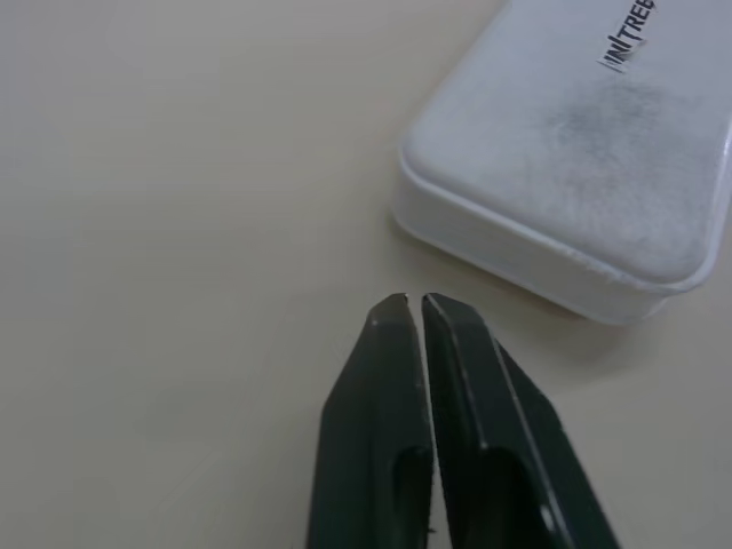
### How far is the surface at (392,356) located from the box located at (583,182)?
~72 mm

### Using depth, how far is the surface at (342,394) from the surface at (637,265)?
~75 mm

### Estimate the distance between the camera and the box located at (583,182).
~108 mm

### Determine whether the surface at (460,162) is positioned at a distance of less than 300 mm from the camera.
Yes

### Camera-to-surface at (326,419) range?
~65 mm

